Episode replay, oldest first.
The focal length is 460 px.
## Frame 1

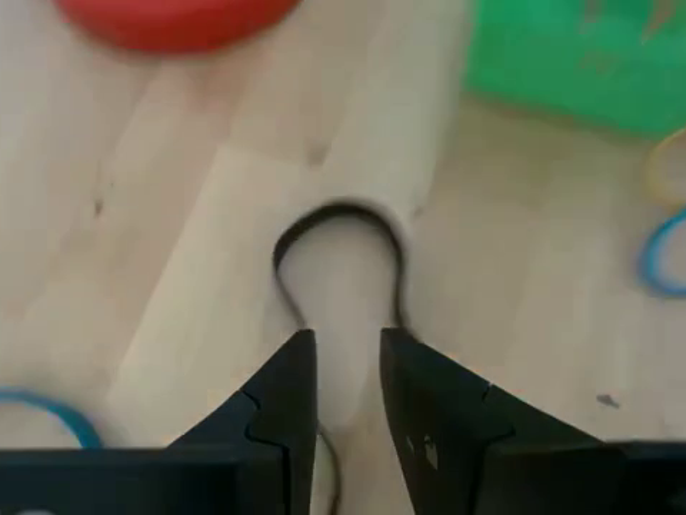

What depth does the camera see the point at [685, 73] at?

17.1 cm

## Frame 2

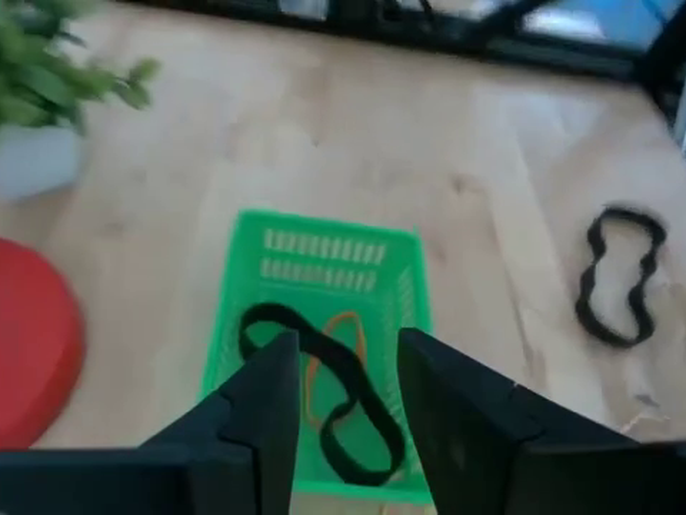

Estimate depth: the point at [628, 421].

30.3 cm

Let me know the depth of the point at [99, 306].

27.5 cm

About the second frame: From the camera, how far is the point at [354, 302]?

31.3 cm

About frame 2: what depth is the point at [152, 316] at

27.9 cm

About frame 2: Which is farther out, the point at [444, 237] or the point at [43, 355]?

the point at [444, 237]

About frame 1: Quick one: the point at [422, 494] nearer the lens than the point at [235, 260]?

yes

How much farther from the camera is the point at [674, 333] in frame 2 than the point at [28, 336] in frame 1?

18.4 cm

